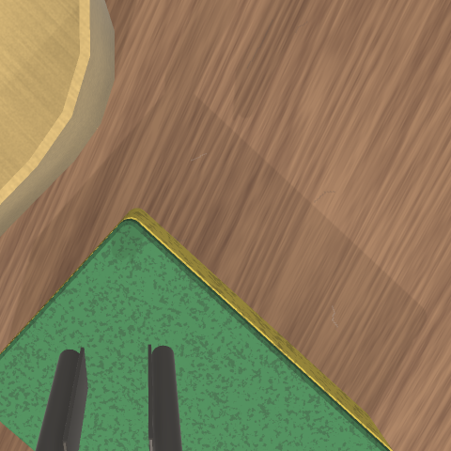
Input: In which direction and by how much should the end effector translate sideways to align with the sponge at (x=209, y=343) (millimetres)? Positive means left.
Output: -24
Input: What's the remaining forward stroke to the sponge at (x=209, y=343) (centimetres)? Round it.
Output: 2
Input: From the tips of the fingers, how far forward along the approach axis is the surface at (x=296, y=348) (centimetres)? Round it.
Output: 5
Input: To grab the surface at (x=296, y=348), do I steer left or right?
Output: right
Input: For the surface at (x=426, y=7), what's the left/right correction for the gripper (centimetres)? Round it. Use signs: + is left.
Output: -9
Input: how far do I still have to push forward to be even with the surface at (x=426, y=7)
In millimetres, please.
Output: 67
